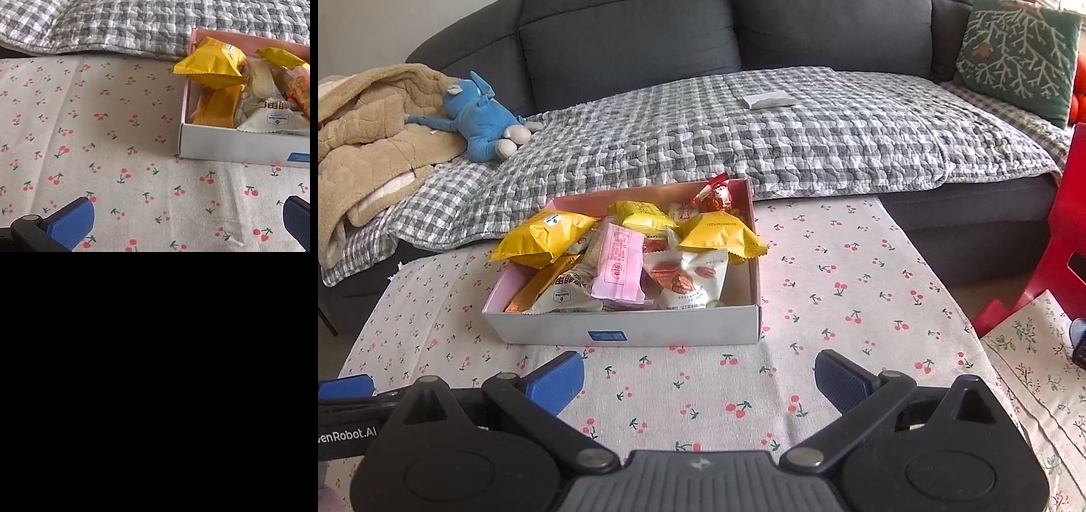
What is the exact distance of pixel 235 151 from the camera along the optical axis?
0.905 feet

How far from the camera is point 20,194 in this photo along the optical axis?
269 mm

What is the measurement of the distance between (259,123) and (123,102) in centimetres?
17.5

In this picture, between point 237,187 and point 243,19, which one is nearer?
point 237,187

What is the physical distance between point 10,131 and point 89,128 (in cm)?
10.3

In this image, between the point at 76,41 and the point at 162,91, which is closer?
the point at 162,91

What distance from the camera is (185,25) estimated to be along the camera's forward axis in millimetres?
432

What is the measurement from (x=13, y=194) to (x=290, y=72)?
0.32m

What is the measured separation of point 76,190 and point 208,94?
6.75 inches

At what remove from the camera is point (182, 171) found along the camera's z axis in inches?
11.40

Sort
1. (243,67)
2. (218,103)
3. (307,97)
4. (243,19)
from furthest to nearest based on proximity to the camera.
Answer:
(243,19) → (243,67) → (218,103) → (307,97)

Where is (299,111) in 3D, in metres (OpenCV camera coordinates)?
(0.143, -0.015, 0.266)

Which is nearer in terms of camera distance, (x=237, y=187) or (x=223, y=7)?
(x=237, y=187)

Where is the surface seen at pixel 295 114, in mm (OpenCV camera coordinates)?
(132, -11, 256)

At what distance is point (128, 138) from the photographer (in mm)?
324

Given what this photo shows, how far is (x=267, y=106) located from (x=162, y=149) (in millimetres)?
118

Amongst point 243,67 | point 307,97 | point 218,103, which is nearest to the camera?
point 307,97

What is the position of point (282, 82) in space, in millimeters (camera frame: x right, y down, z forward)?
(159, -55, 340)

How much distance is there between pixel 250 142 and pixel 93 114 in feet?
0.62

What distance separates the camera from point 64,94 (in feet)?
1.25

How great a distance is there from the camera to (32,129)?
0.33 meters

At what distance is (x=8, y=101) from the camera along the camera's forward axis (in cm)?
37.2

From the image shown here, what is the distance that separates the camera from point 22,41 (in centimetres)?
44.4
